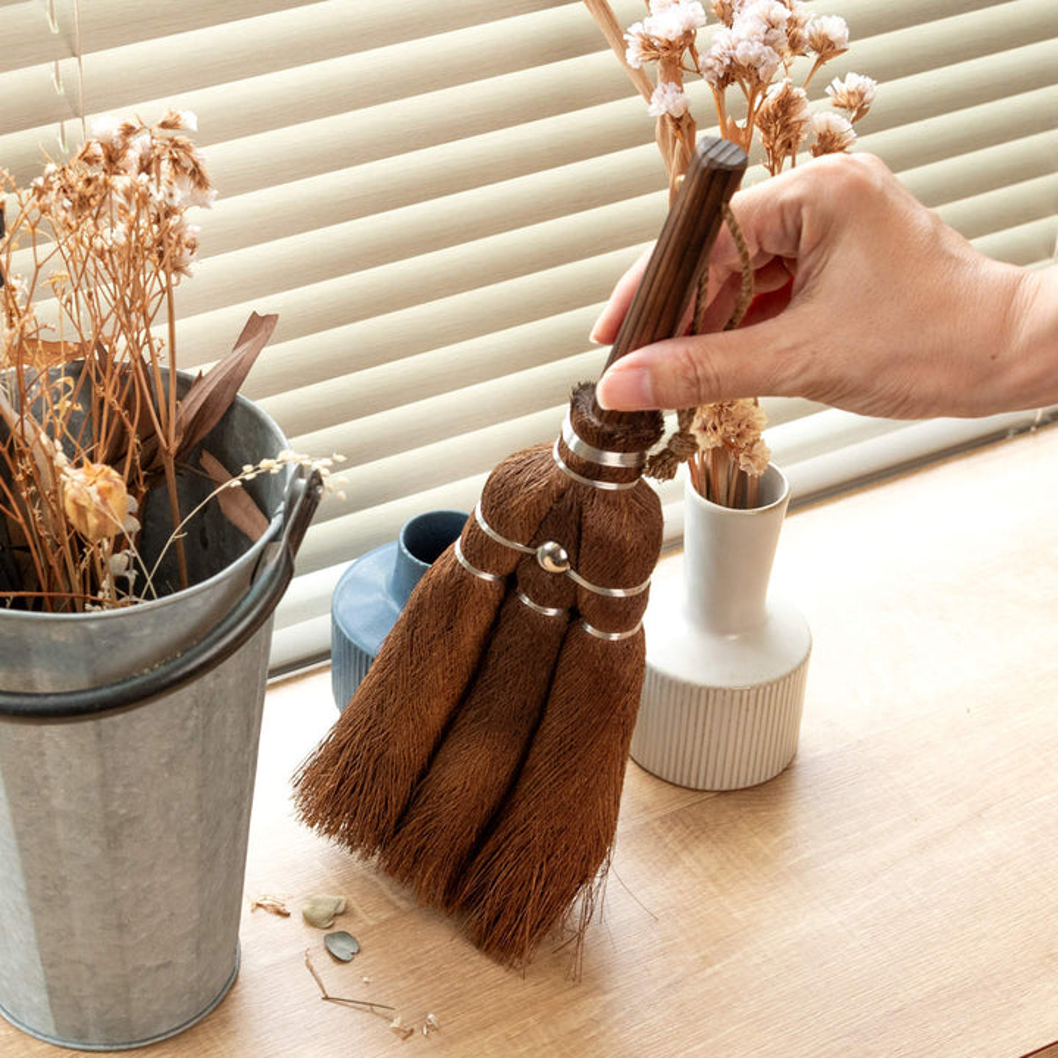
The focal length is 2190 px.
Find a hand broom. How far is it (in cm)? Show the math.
Location: (523, 656)
Opposite edges: (429, 902), (711, 144)
Size in pixels = √((711 - 429)² + (902 - 144)²) = 809 px
Actual size ≈ 27.0 cm
Depth = focal length · actual size / size in pixels = 2190 · 27.0 / 809 = 73.1 cm
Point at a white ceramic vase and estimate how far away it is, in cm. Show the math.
Location: (723, 651)
Opposite edges: (711, 789), (770, 466)
Size in pixels = √((770 - 711)² + (789 - 466)²) = 328 px
Actual size ≈ 12.0 cm
Depth = focal length · actual size / size in pixels = 2190 · 12.0 / 328 = 80.1 cm
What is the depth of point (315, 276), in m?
0.82
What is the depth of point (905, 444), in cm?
102.6
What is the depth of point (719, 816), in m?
0.82
